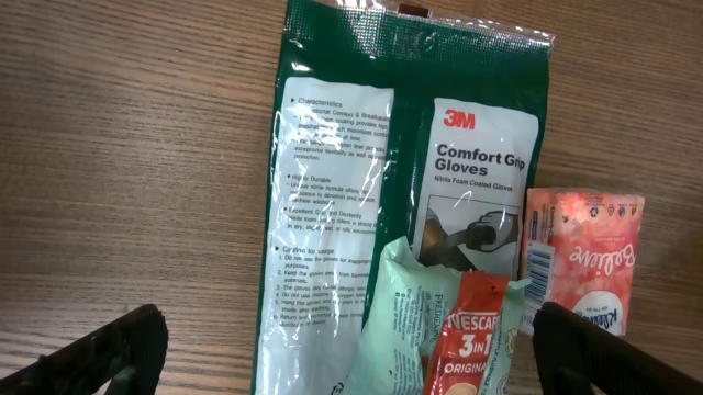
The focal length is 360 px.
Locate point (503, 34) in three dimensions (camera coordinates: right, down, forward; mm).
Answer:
(78, -85, 183)

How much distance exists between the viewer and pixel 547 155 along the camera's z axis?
19.3cm

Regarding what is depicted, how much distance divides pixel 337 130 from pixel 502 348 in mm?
119

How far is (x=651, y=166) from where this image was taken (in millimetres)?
202

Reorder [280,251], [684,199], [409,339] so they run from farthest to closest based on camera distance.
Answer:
[684,199] → [280,251] → [409,339]

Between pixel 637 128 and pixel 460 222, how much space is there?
0.122 m

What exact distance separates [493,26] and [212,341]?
0.214 m

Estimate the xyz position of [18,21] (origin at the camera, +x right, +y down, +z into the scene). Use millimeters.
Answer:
(-147, -78, 156)

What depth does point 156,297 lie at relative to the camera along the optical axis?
0.563 feet

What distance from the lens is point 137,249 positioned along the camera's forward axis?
16.9 cm

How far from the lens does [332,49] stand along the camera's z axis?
0.554ft

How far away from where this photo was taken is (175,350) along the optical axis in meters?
0.175

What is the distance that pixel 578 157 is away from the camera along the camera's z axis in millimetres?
196

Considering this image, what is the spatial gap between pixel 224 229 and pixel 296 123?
0.062 m

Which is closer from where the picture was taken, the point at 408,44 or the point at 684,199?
the point at 408,44

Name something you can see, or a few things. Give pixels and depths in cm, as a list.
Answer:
- pink tissue pack (589, 258): 16.7 cm
- red Nescafe sachet (467, 340): 13.1 cm
- mint-green packet (401, 318): 13.9 cm

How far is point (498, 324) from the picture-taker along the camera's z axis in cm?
14.7

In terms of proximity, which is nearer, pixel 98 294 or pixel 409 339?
pixel 409 339
